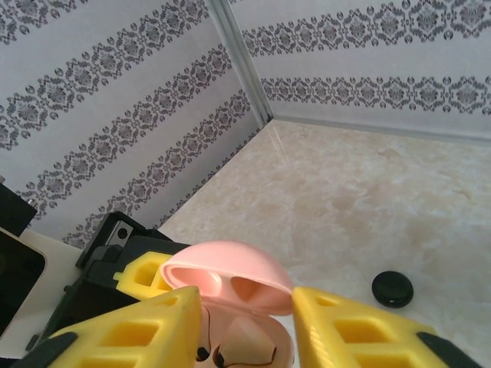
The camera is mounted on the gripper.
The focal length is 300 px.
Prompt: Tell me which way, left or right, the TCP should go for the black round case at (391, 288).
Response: right

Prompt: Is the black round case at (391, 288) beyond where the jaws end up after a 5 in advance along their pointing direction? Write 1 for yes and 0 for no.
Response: 1

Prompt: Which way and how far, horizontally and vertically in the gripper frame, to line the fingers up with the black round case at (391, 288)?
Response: right 7.3 in, then down 8.3 in

